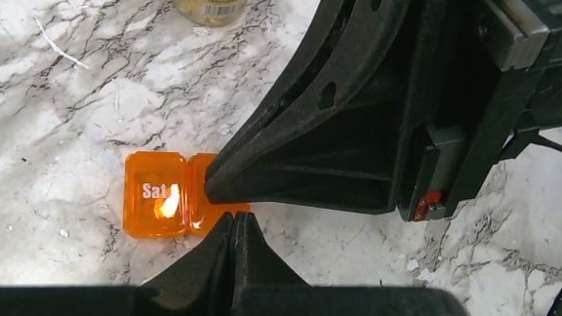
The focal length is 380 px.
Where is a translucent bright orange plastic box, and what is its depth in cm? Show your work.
Pixel: (167, 204)
Edge pixels: (186, 161), (186, 230)
Size in pixels = 230 − 161 = 69 px
Actual size ≈ 3.3 cm
Distance from the camera = focal length × actual size ÷ size in pixels = 380 × 3.3 ÷ 69 = 18.2 cm
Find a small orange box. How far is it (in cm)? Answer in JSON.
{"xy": [204, 216], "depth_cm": 17.6}
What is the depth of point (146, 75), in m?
0.22
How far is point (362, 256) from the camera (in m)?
0.21
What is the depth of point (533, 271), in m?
0.24
